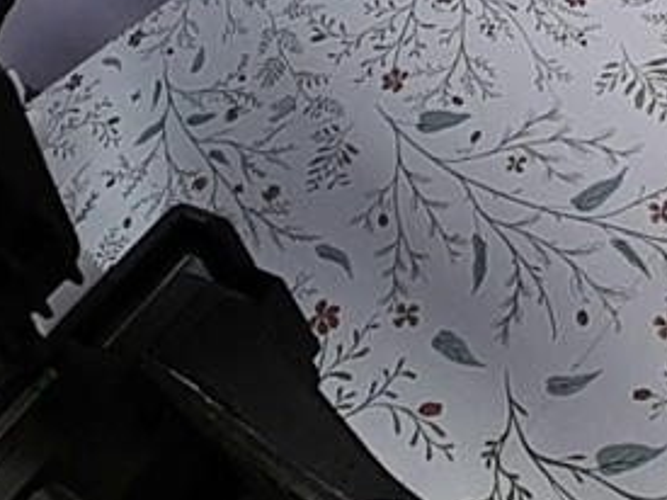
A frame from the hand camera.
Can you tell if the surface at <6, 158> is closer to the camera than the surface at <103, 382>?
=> Yep
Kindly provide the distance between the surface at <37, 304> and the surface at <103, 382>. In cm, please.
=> 2.8 centimetres
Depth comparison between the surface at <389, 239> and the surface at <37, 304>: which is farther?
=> The surface at <389, 239>
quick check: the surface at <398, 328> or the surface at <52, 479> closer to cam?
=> The surface at <52, 479>
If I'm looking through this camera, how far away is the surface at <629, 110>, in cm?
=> 43.0 centimetres
